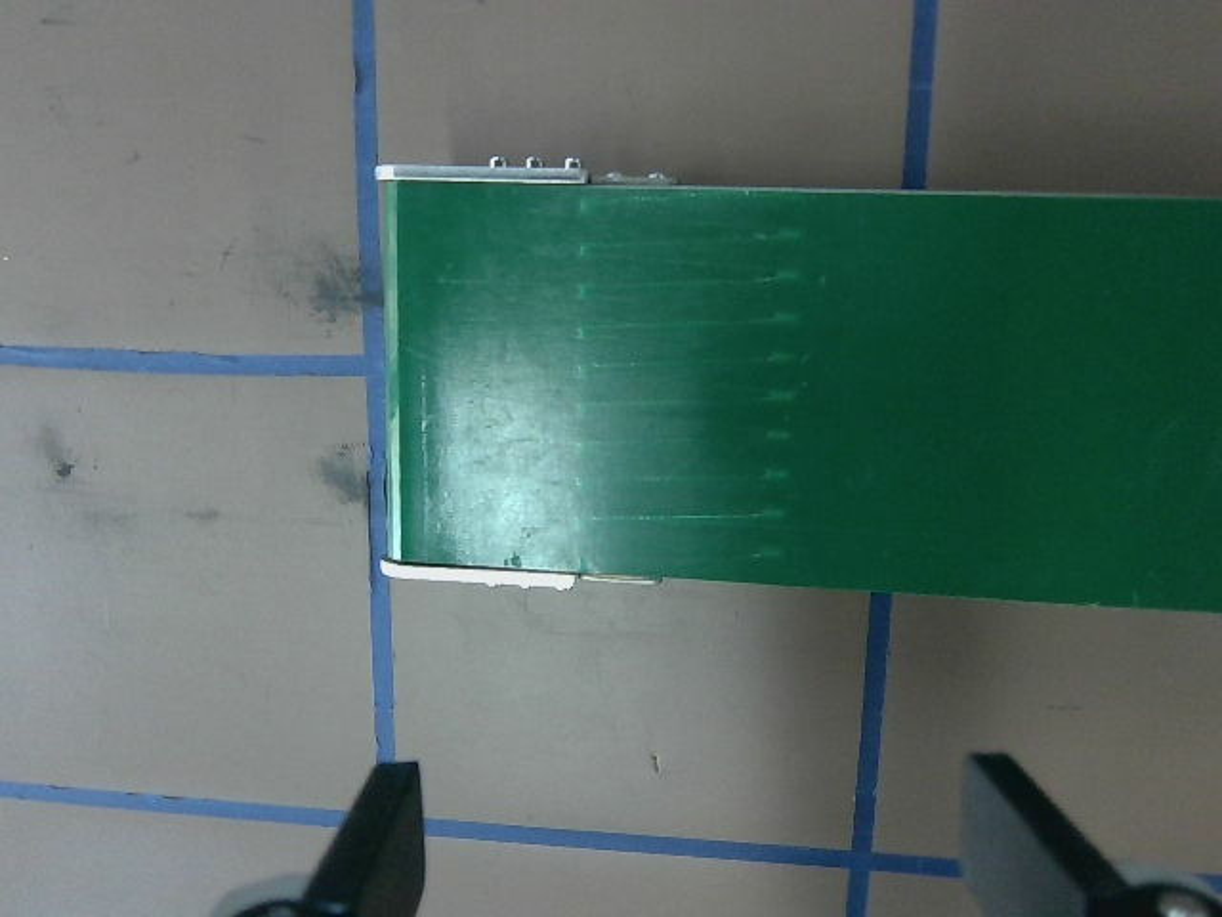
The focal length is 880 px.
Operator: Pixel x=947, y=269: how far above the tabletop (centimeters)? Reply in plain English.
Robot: Measured up from the tabletop, pixel x=947, y=269 is at 6.7 centimeters.
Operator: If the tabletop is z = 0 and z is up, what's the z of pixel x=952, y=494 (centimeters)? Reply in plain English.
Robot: Measured up from the tabletop, pixel x=952, y=494 is at 6.8 centimeters.
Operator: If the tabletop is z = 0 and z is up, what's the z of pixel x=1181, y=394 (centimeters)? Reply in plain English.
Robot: Measured up from the tabletop, pixel x=1181, y=394 is at 6.5 centimeters.
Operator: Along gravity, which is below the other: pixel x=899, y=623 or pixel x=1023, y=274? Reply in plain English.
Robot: The one that's lower is pixel x=899, y=623.
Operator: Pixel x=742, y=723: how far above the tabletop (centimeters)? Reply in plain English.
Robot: Measured up from the tabletop, pixel x=742, y=723 is at 0.0 centimeters.
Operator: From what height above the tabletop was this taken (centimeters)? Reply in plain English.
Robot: The lens's height over the tabletop is 40.4 centimeters.
